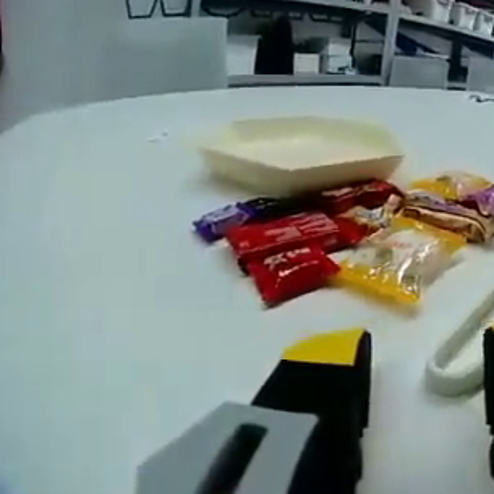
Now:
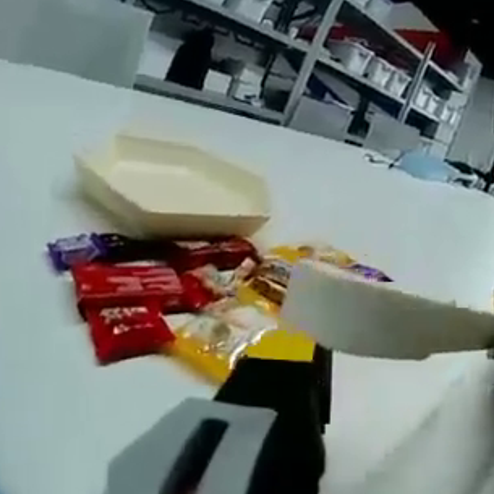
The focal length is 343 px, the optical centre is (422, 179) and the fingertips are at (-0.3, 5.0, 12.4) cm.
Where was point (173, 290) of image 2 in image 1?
[330, 230]
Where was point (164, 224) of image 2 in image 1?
[306, 179]
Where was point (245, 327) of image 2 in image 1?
[406, 246]
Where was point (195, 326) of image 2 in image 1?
[357, 257]
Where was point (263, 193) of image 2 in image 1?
[389, 138]
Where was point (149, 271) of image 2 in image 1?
[303, 219]
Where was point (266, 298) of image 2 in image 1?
[420, 221]
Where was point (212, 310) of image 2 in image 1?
[370, 241]
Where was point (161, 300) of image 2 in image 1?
[320, 241]
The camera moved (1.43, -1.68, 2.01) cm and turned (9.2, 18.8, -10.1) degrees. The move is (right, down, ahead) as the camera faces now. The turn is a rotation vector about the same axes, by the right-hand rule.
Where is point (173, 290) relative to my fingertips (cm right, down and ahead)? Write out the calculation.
Same point in image 1: (330, 230)
Lens distortion: too large to triangulate
Depth ~ 14.5 cm
Right of the camera ~ -13.8 cm
Down from the camera ~ 6.2 cm
From the fingertips = (right, down, depth) - fingertips = (-13.8, 6.2, 14.5) - (-0.3, 5.0, 12.4) = (-13.5, 1.2, 2.1) cm
Between the fingers? no
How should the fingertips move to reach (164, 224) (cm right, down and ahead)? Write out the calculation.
Same point in image 1: (306, 179)
Lens distortion: too large to triangulate
Depth ~ 18.1 cm
Right of the camera ~ -17.4 cm
Down from the camera ~ 3.0 cm
From the fingertips = (right, down, depth) - fingertips = (-17.4, 3.0, 18.1) - (-0.3, 5.0, 12.4) = (-17.1, -2.0, 5.7) cm
Between the fingers? no
